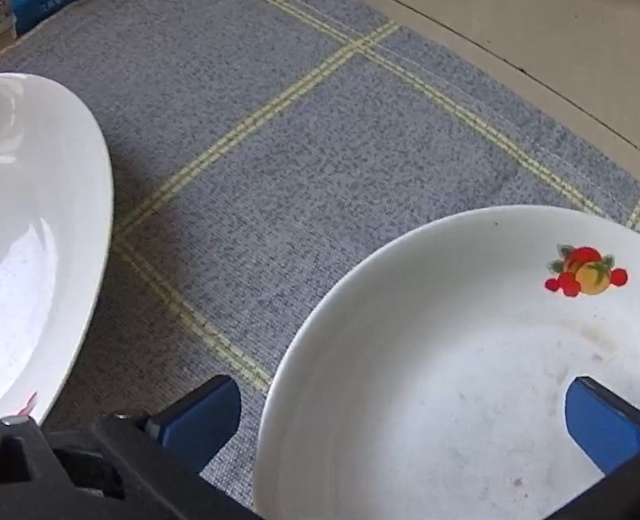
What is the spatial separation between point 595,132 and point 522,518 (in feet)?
0.602

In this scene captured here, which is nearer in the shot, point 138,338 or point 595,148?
point 138,338

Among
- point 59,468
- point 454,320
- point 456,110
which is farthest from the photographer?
point 456,110

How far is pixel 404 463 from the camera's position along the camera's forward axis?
156 mm

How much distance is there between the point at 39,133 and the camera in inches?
7.70

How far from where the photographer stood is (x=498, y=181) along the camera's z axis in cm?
21.0

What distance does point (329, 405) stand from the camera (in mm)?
152

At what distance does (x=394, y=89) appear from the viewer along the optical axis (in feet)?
0.762

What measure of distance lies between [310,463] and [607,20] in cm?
30.9

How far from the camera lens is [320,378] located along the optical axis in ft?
0.489

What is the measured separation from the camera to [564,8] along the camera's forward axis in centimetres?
27.7

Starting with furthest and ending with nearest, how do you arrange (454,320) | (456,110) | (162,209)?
(456,110) > (162,209) > (454,320)

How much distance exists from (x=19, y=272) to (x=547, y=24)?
301 millimetres

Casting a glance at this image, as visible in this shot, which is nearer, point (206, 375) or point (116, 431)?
point (116, 431)

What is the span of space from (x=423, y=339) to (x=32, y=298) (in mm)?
145

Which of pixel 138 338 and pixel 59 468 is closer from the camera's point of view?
pixel 59 468

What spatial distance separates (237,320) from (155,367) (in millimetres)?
34

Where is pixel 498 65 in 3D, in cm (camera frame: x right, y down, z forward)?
(8.9, -10.1, 24.7)

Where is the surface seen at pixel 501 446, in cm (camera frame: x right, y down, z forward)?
(5.8, 6.1, 15.7)

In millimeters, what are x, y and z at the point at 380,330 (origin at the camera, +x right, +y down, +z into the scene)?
(18, 21, 160)

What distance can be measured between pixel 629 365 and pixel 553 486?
0.055 m

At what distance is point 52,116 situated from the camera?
191mm

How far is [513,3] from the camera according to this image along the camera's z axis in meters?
0.275
